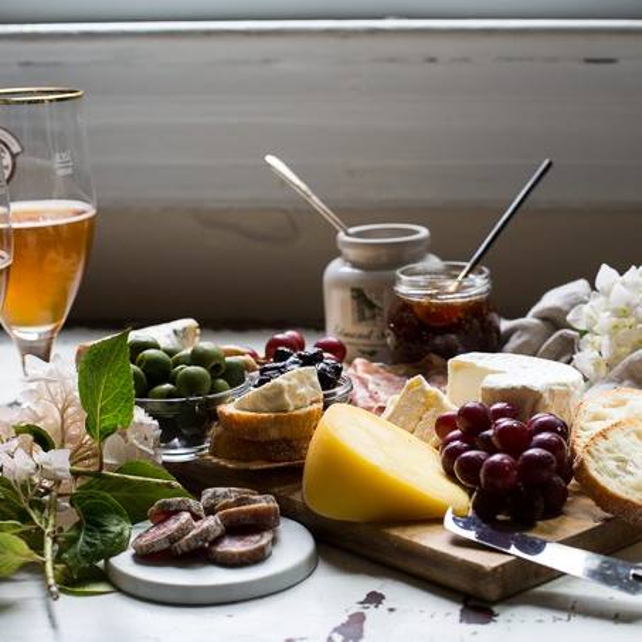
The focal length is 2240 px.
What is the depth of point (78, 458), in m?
1.431
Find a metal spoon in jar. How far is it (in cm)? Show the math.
Pixel: (502, 223)
Endpoints: (451, 291), (550, 159)
Size in pixels = √((550 − 451)² + (291 − 159)²) = 165 px
Actual size ≈ 12.7 cm
Depth = focal length × actual size ÷ size in pixels = 2240 × 12.7 ÷ 165 = 172.4 cm
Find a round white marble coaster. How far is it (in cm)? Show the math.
Pixel: (216, 577)
Endpoints: (114, 583), (315, 560)
Size in pixels = √((315 − 114)² + (583 − 560)²) = 202 px
Actual size ≈ 11.9 cm
Depth = focal length × actual size ÷ size in pixels = 2240 × 11.9 ÷ 202 = 132.0 cm
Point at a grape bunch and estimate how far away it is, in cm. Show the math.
Pixel: (508, 459)
Endpoints: (438, 418), (567, 496)
Size in pixels = √((567 − 438)² + (496 − 418)²) = 151 px
Actual size ≈ 9.3 cm
Depth = focal length × actual size ÷ size in pixels = 2240 × 9.3 ÷ 151 = 138.0 cm
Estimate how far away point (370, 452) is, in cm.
138.5
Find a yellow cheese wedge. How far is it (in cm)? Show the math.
Pixel: (374, 471)
Endpoints: (309, 449), (468, 503)
Size in pixels = √((468 − 309)² + (503 − 449)²) = 168 px
Actual size ≈ 10.3 cm
Depth = focal length × actual size ÷ size in pixels = 2240 × 10.3 ÷ 168 = 137.3 cm
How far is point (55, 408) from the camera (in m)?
1.440
